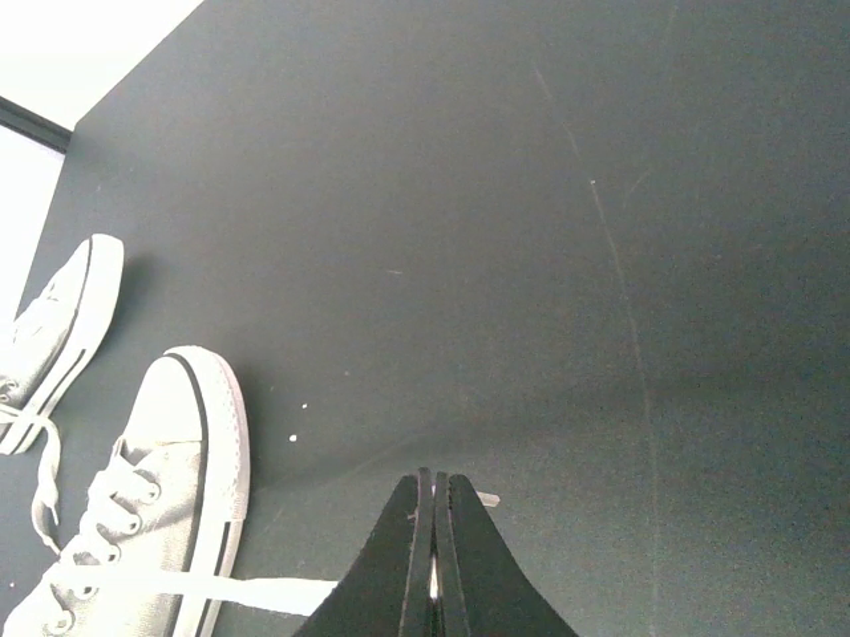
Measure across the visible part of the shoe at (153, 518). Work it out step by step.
Actual size: about 8.5 cm
Edges: (92, 484), (232, 563)
Size in pixels = sqrt((232 - 92)^2 + (563 - 484)^2) = 161 px
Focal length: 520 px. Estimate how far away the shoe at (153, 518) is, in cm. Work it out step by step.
Depth = focal length * actual size / size in pixels = 520 * 8.5 / 161 = 27.5 cm
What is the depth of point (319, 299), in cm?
28.9
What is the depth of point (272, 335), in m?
0.306
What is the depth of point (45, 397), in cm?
47.3
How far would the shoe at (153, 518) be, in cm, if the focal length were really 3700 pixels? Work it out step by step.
Depth = focal length * actual size / size in pixels = 3700 * 8.5 / 161 = 195.3 cm
